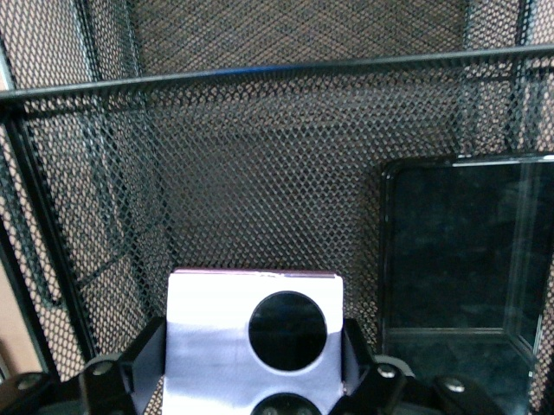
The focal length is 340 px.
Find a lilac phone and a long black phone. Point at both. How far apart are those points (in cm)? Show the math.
Lilac phone: at (254, 342), depth: about 13.6 cm
Long black phone: at (467, 259), depth: about 14.6 cm
Difference in the image plane: about 9.8 cm
Depth difference = 14.6 - 13.6 = 1.0 cm
Straight-line distance = sqrt(difference in the image plane^2 + depth difference^2) = sqrt(9.8^2 + 1.0^2) = 9.9 cm
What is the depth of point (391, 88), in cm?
25.0
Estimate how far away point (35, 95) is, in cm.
11.6
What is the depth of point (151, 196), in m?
0.26
